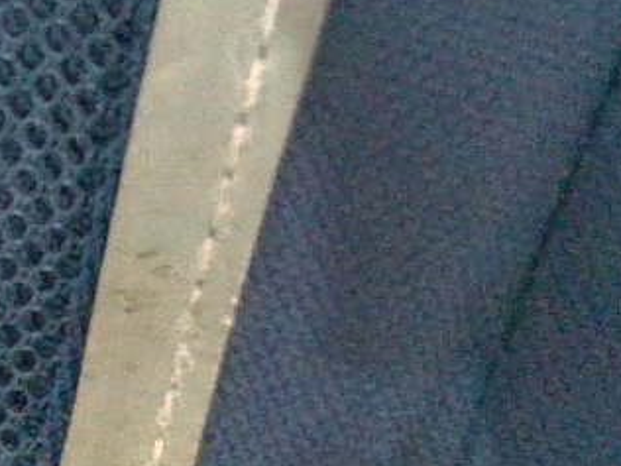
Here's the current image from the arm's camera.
**point <22, 293> further than 0.03 meters from cam
A. No B. Yes**
B

**I'm wondering how far point <22, 293> is from point <370, 370>.
A. 0.051 meters B. 0.016 meters C. 0.029 meters**
C

**What's the depth to point <370, 370>?
A. 0.062 meters B. 0.043 meters**
A

**What distance separates point <6, 447> from the camera?
A. 0.061 meters B. 0.007 meters C. 0.015 meters D. 0.030 meters**
A

